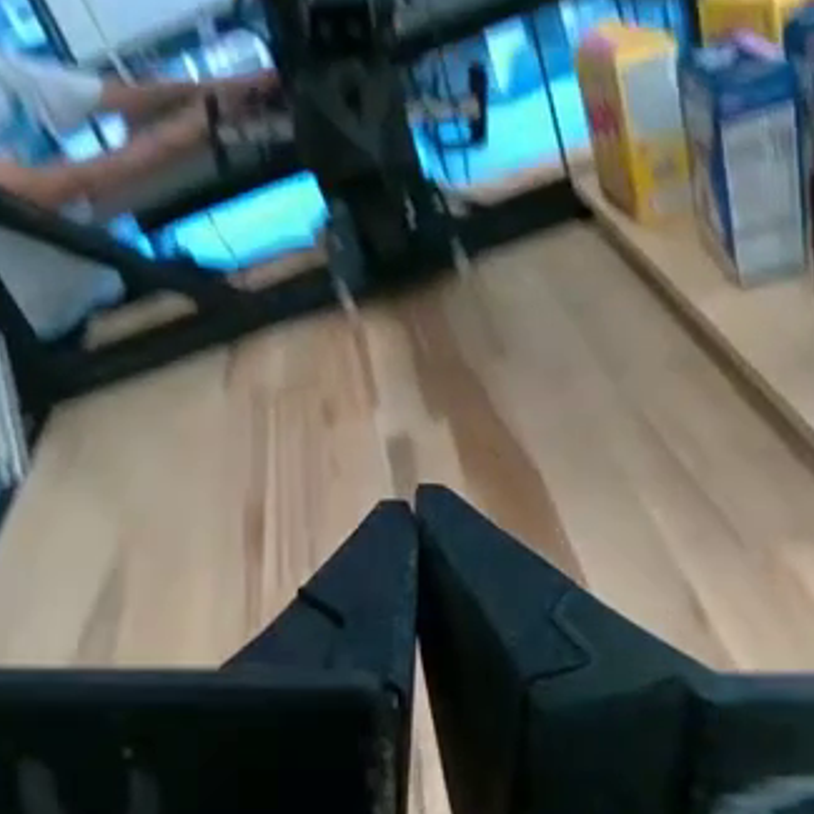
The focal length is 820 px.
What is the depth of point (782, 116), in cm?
42.2
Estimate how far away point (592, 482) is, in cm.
45.6
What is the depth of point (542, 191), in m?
0.756
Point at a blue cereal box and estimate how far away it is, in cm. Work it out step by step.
Location: (737, 86)
Opposite edges: (732, 36), (757, 283)
Size in the image = sqrt((757 - 732)^2 + (283 - 36)^2) = 248 px
True size ≈ 13.8 cm
Depth = focal length * true size / size in the image = 820 * 13.8 / 248 = 45.6 cm
